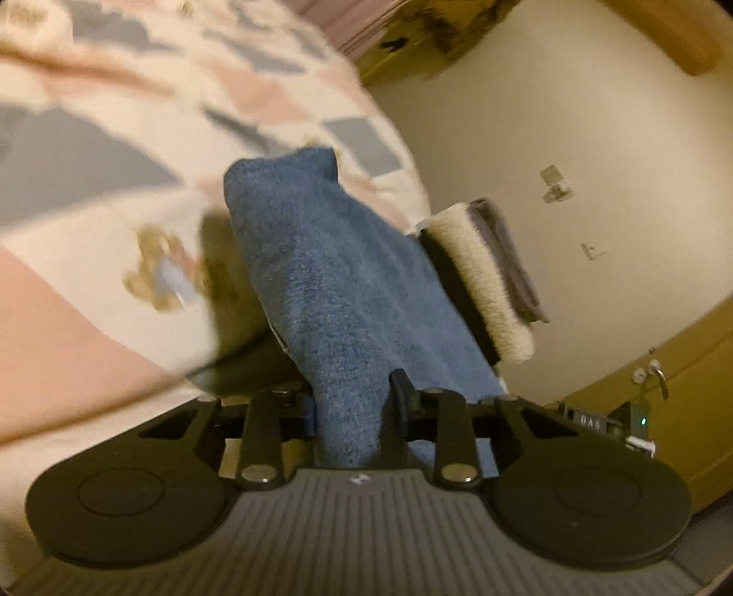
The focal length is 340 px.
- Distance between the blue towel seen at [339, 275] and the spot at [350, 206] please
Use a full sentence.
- The Euclidean distance from the blue towel seen at [339, 275] to the spot at [350, 206] measures 9.3 cm.
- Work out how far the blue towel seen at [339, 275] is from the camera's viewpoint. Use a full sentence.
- From the viewpoint of this photo, the blue towel seen at [339, 275] is 15.8 cm away.
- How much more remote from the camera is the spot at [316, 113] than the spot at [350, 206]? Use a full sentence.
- Seen from the camera, the spot at [316, 113] lies further off than the spot at [350, 206] by about 27.0 cm.
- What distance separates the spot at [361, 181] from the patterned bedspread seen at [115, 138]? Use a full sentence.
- Measured point to point, the spot at [361, 181] and the patterned bedspread seen at [115, 138] are 42.2 cm apart.
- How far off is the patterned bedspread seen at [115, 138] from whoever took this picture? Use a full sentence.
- The range from the camera to the patterned bedspread seen at [115, 138] is 17.4 cm.
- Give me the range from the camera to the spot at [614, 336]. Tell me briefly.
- The depth at the spot at [614, 336] is 116.1 cm.
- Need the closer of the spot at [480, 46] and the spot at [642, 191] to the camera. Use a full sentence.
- Of the spot at [642, 191] and the spot at [480, 46], the one nearer the lens is the spot at [642, 191].
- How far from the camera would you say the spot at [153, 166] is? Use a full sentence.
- The estimated depth of the spot at [153, 166] from the camera is 19.3 cm.
